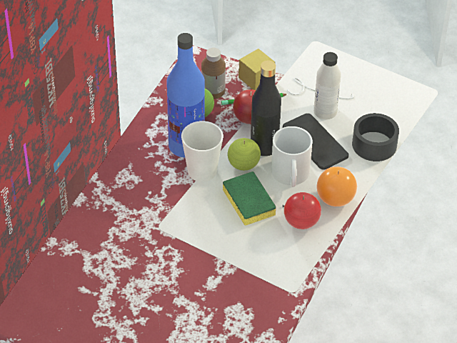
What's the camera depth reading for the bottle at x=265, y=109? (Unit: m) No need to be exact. 2.8 m.
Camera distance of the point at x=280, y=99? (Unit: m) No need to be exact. Maybe 2.8 m.
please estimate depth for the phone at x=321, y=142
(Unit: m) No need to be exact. Around 2.9 m.
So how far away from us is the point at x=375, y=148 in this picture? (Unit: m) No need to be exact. 2.9 m.
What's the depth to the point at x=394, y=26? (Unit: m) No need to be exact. That's 4.4 m.
